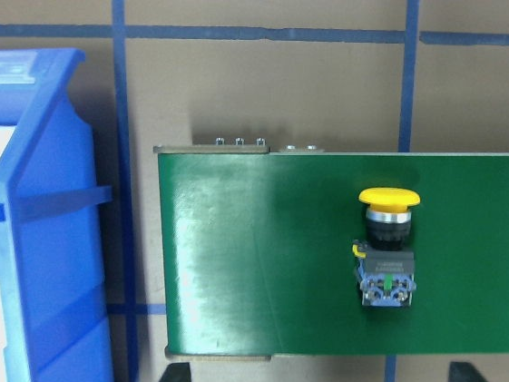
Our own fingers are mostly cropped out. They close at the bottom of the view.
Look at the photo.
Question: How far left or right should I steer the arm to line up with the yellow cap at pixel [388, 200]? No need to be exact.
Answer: 6 centimetres to the right

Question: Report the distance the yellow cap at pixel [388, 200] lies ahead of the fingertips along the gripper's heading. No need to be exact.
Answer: 14 centimetres

